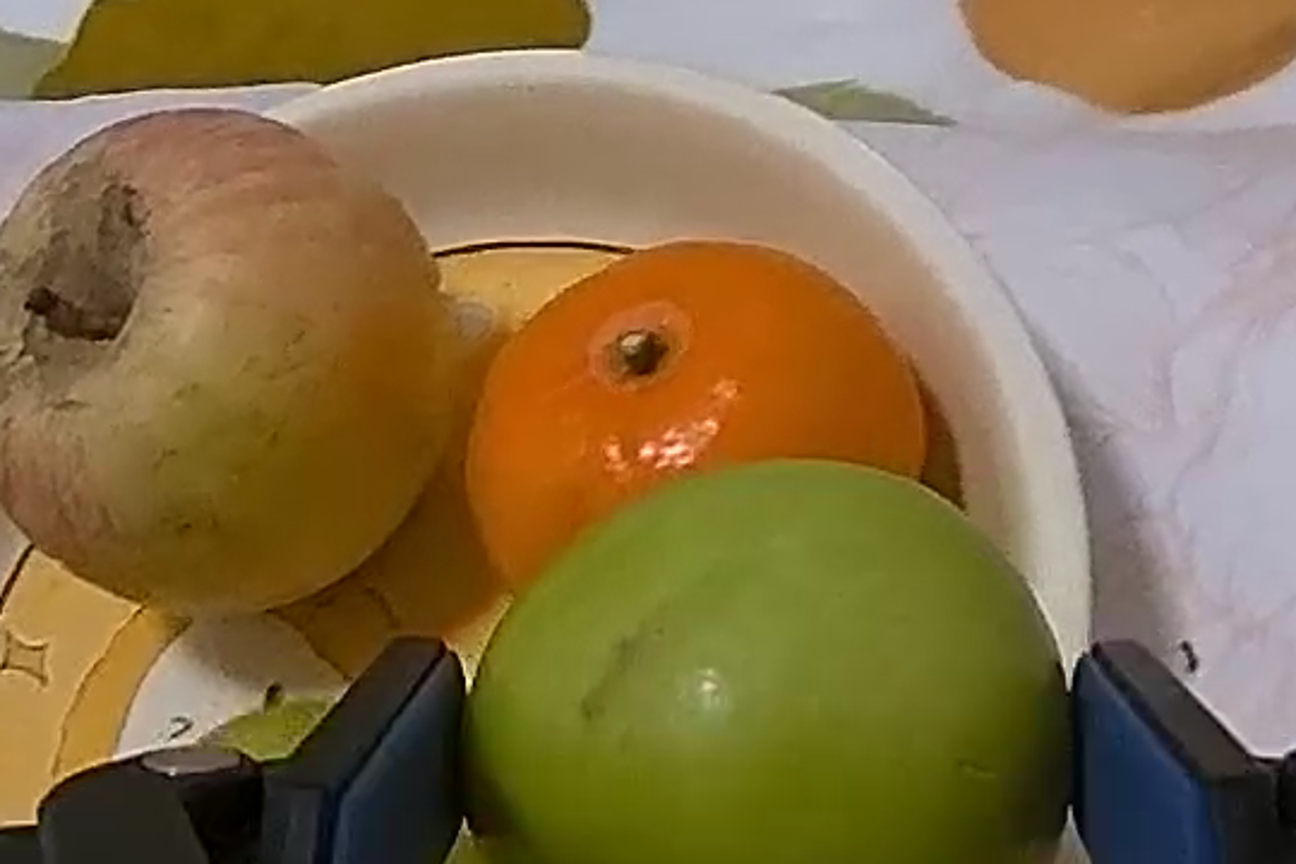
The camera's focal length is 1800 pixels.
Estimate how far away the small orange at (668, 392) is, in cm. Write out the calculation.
Actual size ~ 5.6 cm
Endpoints: (466, 449), (887, 332)
Apparent size = sqrt((887 - 466)**2 + (449 - 332)**2) = 437 px
Distance = focal length * actual size / apparent size = 1800 * 5.6 / 437 = 23.1 cm
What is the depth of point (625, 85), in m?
0.271
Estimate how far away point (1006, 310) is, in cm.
22.7
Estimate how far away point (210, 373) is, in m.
0.220
